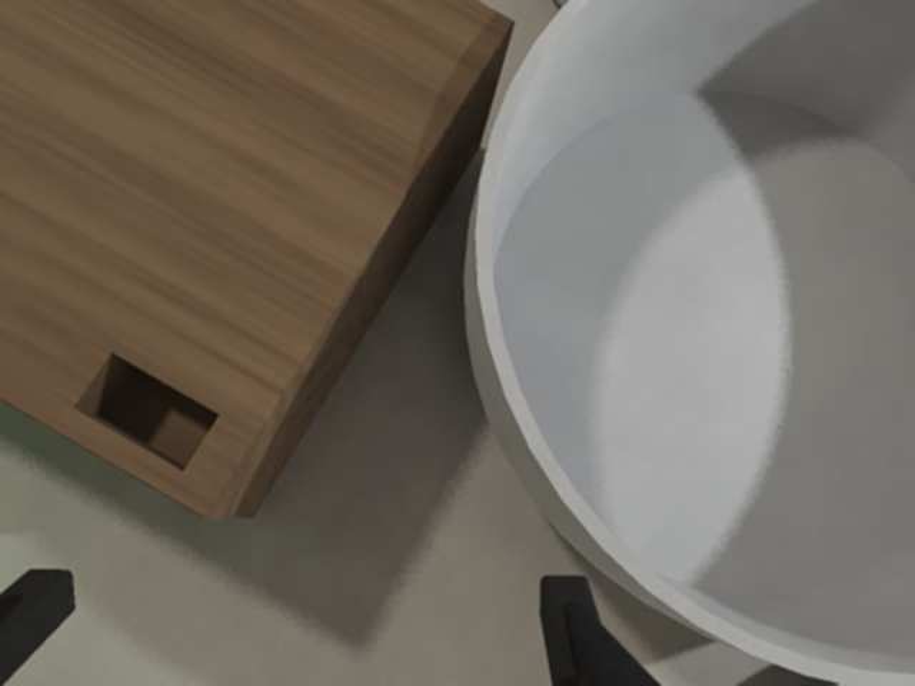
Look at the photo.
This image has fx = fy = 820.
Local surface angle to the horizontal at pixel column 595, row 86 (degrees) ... 78 deg
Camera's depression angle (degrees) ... 77 deg
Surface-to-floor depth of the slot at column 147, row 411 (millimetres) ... 19 millimeters
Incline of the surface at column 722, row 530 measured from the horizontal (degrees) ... 0 deg
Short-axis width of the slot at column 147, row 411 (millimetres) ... 13 millimeters
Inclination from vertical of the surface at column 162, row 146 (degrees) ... 90 deg
